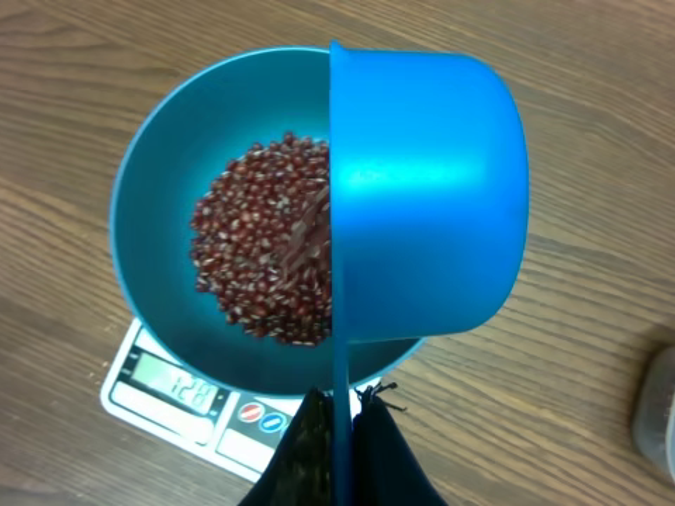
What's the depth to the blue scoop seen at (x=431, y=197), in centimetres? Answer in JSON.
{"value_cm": 9.6}
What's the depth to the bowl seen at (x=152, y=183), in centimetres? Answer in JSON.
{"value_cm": 23.4}
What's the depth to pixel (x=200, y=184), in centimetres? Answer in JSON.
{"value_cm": 26.8}
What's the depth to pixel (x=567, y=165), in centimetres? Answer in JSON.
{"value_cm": 32.2}
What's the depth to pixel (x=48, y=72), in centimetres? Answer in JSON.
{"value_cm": 33.1}
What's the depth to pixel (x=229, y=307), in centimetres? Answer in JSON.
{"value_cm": 25.6}
